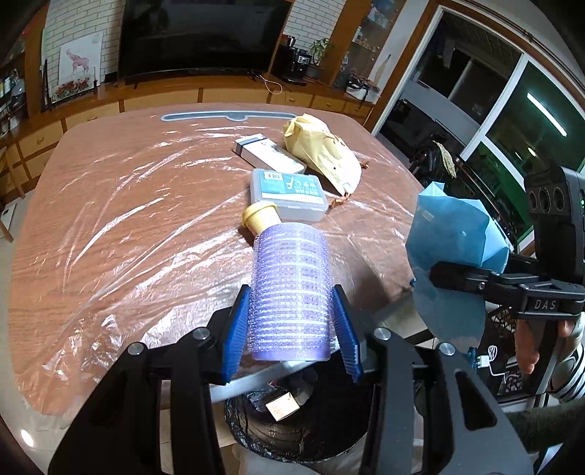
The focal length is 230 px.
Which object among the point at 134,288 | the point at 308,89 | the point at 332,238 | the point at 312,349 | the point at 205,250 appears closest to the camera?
the point at 312,349

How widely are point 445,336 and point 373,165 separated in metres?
0.331

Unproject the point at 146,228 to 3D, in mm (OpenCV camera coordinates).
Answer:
(-132, -10, 177)

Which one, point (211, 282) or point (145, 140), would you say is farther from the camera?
point (145, 140)

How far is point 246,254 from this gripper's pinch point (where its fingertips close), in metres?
0.079

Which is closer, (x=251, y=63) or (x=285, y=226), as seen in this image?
(x=285, y=226)

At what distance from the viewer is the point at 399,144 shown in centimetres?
262.9

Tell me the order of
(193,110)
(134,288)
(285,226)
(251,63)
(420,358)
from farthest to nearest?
(251,63) → (193,110) → (134,288) → (285,226) → (420,358)

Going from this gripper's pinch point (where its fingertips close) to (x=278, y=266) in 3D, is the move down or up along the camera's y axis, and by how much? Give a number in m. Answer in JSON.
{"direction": "up", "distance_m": 0.023}

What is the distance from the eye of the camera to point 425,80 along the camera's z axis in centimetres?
251.5

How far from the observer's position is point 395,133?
8.564 feet

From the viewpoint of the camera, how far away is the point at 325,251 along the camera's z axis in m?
0.117

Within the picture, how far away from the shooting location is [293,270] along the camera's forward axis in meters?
0.101

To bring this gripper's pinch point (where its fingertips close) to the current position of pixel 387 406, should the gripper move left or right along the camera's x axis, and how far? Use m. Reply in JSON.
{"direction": "right", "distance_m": 0.025}

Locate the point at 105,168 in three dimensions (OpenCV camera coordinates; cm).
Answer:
(-22.9, -8.9, 19.9)

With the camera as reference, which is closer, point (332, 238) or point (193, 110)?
point (332, 238)

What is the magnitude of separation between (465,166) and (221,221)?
2404mm

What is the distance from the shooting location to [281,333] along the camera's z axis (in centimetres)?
8.7

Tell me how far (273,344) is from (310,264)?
0.132ft

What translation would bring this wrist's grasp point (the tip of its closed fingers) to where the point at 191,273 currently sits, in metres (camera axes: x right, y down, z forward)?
(-0.080, -0.008, 0.039)

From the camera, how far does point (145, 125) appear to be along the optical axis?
270mm

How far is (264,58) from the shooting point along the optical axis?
1.354m

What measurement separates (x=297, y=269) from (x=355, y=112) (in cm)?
261.1

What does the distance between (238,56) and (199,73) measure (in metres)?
0.328

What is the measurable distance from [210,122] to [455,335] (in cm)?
41.6

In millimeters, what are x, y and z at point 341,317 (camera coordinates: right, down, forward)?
(22, 33, 88)

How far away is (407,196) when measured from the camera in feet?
1.181
